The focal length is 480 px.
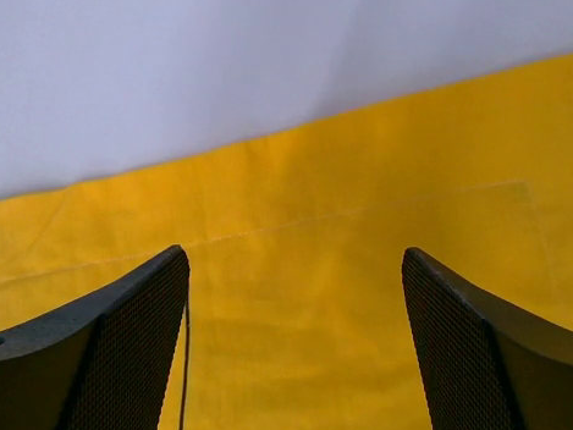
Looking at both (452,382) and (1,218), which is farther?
(1,218)

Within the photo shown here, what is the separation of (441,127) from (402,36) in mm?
43

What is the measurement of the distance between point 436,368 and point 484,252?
9.0 cm

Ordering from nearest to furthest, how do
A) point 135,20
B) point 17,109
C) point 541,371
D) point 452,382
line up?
point 541,371 → point 452,382 → point 135,20 → point 17,109

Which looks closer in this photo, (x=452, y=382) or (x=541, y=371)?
(x=541, y=371)

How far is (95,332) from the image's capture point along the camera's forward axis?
87 mm

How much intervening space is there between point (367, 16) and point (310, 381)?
0.16m

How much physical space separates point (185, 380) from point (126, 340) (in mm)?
123

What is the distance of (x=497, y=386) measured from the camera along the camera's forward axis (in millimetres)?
79

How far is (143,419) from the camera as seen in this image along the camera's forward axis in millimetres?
112

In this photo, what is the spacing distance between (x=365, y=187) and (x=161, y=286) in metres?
0.11

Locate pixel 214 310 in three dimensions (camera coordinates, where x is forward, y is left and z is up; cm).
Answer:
(21.8, 3.2, -4.3)

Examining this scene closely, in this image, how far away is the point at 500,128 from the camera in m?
0.19

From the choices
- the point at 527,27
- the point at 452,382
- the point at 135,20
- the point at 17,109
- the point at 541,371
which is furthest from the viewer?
the point at 17,109

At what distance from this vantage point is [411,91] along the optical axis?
19.9 centimetres

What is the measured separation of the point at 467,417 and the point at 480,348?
1.7 centimetres

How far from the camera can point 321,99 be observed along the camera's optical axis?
21.1 cm

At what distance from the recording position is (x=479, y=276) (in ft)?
0.62

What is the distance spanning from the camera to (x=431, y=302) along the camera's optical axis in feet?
0.39

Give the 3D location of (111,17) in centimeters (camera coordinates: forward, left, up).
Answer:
(24.2, 8.9, 10.1)

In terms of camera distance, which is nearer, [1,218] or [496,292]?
[496,292]

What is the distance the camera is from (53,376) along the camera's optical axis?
2.86 inches

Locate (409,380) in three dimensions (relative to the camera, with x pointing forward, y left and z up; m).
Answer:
(0.195, -0.050, -0.067)
